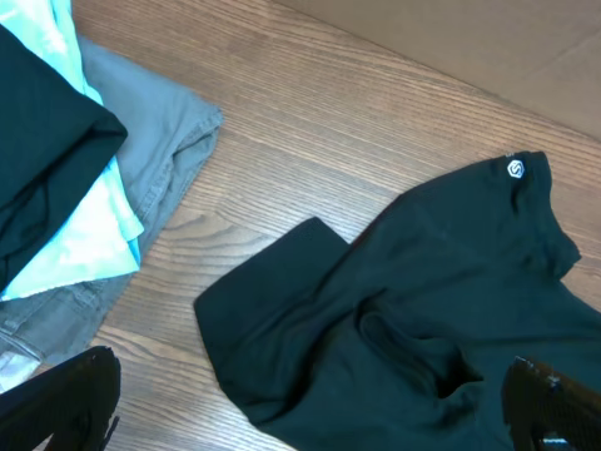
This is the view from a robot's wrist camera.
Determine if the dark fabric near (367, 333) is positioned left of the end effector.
No.
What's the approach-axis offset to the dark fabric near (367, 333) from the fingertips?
~23.4 cm.
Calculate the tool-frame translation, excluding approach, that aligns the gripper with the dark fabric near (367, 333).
Right: 5.0 cm and down: 19.1 cm.
